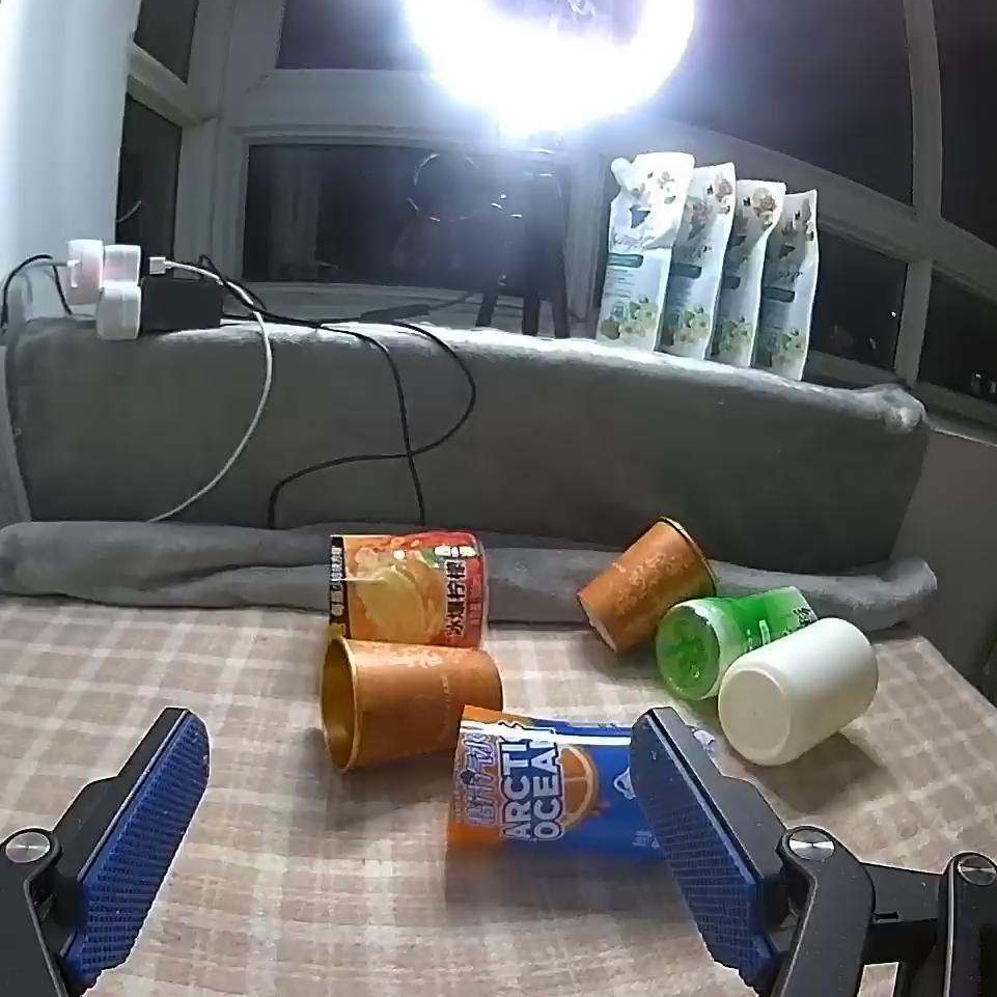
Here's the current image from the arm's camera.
distance camera the orange-gold cup near (393,704)
Answer: Approximately 30.0 cm.
how wide the orange-gold cup near (393,704) is?
Answer: Probably around 5.6 cm.
